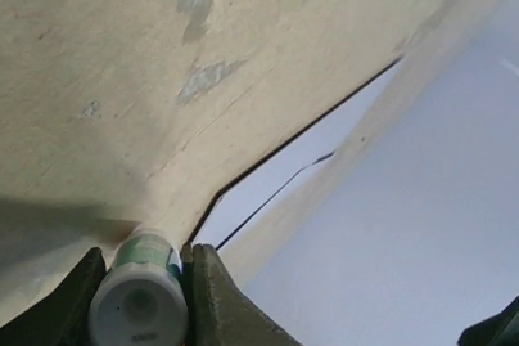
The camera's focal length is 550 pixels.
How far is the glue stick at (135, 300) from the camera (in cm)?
10.9
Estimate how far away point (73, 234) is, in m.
0.15
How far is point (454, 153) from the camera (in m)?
0.89
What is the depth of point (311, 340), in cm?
87.4
